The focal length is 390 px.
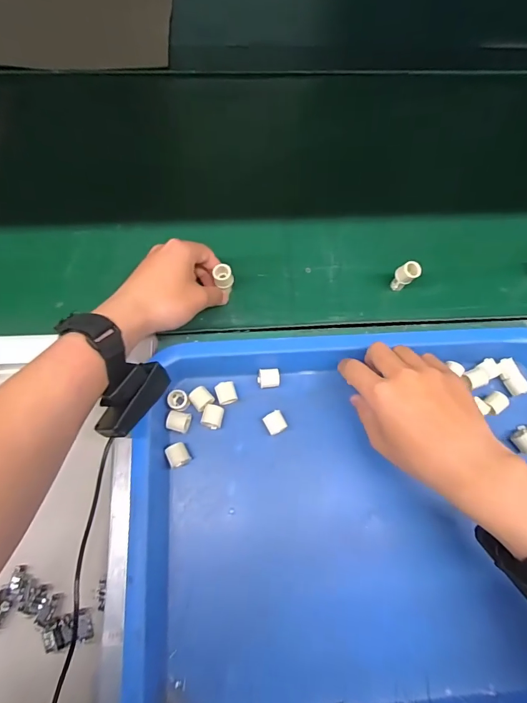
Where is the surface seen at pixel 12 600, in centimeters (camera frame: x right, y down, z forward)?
(-21.6, 21.4, 33.0)

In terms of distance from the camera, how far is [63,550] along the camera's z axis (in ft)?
1.143

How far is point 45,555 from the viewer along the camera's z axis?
346mm

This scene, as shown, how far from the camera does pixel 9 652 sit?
12.93 inches

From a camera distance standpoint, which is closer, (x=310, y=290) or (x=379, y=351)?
(x=379, y=351)

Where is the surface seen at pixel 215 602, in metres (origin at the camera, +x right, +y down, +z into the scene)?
(-0.042, 0.222, 0.337)

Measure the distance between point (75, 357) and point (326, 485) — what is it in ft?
0.824

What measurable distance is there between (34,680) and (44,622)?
6.9cm

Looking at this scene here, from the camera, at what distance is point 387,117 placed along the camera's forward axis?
0.690m

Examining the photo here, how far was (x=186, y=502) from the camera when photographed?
35.6 centimetres

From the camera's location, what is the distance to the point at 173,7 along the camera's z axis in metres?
0.607

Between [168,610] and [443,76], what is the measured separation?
850 mm

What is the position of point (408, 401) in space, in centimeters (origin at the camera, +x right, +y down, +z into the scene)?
(11.3, 3.9, 29.8)

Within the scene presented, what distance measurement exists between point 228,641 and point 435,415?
10.25 inches

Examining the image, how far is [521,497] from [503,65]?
3.756 feet

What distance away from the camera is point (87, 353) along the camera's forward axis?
28.5 centimetres

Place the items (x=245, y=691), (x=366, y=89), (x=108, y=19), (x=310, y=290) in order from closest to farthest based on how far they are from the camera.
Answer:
(x=245, y=691) < (x=310, y=290) < (x=108, y=19) < (x=366, y=89)

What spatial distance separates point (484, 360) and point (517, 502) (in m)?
0.183

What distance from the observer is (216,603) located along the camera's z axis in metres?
0.338

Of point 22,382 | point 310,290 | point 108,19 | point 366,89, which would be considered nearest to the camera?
point 22,382

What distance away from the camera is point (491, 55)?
0.958 m

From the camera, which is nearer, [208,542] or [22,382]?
[22,382]

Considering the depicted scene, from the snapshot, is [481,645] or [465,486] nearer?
[465,486]
